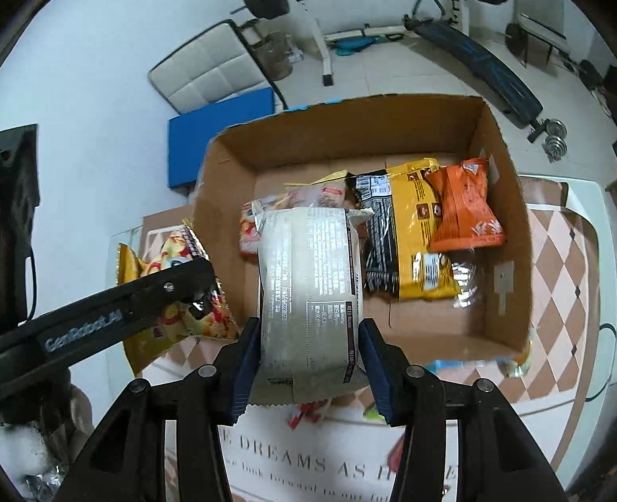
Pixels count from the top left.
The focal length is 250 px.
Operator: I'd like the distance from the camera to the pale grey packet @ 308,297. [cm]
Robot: 11.5
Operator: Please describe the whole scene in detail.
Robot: A black gripper holds a pale packet with printed text above an open cardboard box that contains several packaged items, including yellow-and-black and orange packets. The box rests on a table with a brown and white diamond-patterned covering, and another colourful packet is at the left beside a black arm. In the background are a light-coloured chair, a blue panel and what appears to be exercise equipment on a tiled floor.
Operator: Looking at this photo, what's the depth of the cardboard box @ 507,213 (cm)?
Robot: 18.4
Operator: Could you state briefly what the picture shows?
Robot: The picture shows a black gripper holding a pale packet over an open cardboard box of packaged goods on a table.
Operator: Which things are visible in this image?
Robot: A black gripper, a pale packet, a cardboard box, several colourful packets, a patterned table covering, a chair, a blue panel and exercise equipment are visible.
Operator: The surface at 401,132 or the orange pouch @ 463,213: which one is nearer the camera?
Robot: orange pouch @ 463,213
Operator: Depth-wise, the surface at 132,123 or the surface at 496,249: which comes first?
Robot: surface at 496,249
